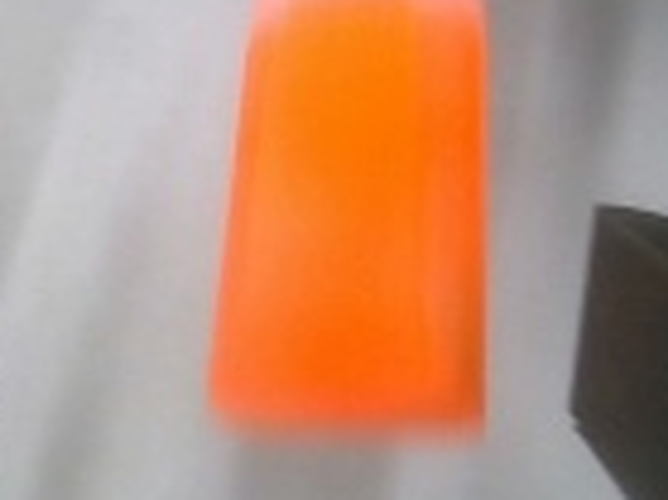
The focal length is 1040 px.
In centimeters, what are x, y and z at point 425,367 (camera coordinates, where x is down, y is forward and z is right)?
(1.1, 9.9, 0.8)

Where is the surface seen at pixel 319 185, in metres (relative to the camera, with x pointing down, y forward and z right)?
(-0.006, 0.104, -0.002)

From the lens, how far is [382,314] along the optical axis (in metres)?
0.100

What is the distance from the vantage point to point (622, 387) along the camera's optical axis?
0.099 meters

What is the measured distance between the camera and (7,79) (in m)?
0.167

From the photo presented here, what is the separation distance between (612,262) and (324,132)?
30 millimetres

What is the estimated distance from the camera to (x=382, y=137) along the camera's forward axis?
0.104m

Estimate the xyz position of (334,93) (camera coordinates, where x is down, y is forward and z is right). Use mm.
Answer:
(-16, 106, 0)

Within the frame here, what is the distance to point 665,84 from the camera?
0.673 feet

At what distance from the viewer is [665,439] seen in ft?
0.302

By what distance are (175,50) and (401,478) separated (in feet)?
0.265

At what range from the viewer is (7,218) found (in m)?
0.162

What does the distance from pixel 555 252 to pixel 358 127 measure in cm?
9.4

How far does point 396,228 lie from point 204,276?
0.242 feet

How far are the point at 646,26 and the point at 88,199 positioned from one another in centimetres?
11.2

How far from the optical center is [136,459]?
0.161m

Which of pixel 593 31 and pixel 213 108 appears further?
pixel 593 31

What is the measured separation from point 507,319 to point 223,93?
62 millimetres

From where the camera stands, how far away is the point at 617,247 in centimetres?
10.0
